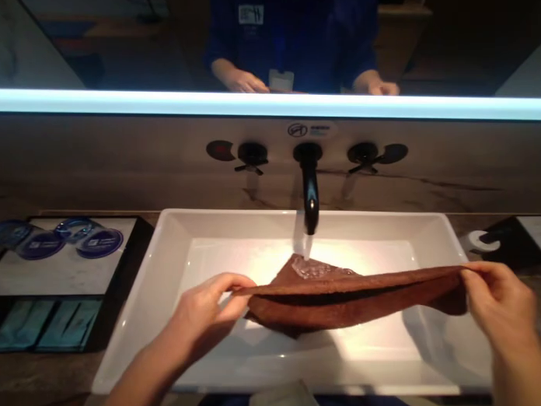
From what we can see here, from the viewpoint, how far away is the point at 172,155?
71.4 cm

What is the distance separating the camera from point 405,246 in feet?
1.855

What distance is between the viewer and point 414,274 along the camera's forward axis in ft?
0.946

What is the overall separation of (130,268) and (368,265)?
1.877ft

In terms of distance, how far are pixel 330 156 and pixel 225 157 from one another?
203mm

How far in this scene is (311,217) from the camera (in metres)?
0.390

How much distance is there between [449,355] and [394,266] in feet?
0.786

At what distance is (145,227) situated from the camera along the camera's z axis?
62.6cm

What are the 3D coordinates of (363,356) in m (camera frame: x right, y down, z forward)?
(0.179, 0.393, 0.431)

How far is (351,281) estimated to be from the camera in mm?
279

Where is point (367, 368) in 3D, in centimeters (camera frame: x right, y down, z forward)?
(16.4, 37.1, 37.3)

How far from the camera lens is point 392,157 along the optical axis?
47.2cm

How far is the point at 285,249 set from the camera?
1.982 feet

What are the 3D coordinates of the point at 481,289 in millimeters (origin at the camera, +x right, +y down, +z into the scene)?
(252, 137, 270)

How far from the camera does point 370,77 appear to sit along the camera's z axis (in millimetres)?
727
